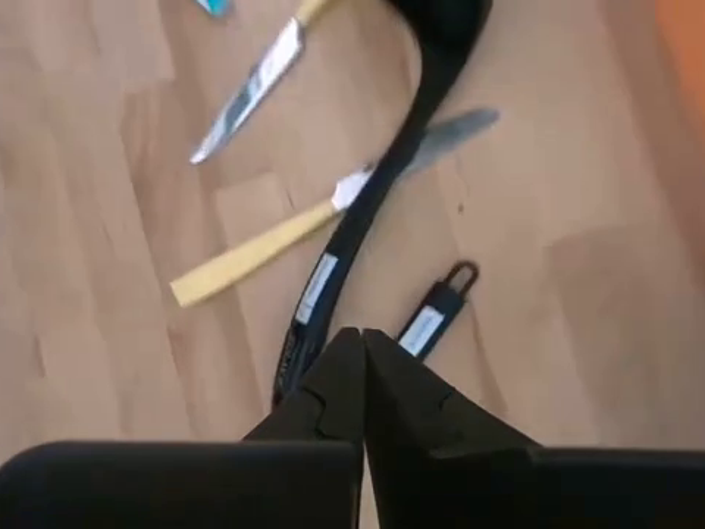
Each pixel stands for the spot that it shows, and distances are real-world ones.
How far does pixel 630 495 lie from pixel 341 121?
0.273 m

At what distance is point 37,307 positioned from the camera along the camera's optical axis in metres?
0.303

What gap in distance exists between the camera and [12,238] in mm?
306

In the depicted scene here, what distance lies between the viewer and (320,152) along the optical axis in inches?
11.31

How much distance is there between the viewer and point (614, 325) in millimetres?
269

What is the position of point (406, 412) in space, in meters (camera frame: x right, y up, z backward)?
(0.008, -0.021, -0.069)

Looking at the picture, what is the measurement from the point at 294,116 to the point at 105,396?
0.707 ft

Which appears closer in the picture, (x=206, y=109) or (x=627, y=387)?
(x=627, y=387)

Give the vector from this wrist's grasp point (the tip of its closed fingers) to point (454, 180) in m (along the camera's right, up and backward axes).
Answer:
(0.055, 0.068, -0.170)

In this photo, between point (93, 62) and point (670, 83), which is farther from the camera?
point (93, 62)

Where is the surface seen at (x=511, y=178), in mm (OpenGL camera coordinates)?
(90, 49, -276)

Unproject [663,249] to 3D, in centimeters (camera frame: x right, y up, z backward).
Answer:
(16.8, 0.8, -26.7)

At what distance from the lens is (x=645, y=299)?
0.268 m

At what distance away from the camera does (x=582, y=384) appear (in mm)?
269

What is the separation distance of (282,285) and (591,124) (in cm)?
19.8

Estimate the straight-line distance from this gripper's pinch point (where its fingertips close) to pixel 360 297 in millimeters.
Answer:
173

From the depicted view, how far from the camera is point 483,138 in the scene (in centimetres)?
27.8

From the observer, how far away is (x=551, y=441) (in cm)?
27.0

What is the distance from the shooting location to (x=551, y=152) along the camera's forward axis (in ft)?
0.901

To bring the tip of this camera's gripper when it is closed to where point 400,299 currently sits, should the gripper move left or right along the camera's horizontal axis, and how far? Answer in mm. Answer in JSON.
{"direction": "right", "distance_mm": 24}

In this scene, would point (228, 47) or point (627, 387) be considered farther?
point (228, 47)

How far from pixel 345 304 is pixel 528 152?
5.34 inches

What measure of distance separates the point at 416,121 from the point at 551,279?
0.385 feet

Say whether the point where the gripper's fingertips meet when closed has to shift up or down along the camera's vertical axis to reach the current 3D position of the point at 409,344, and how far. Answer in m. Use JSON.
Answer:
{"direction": "down", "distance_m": 0.025}

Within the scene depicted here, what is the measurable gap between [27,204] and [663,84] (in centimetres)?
39.6
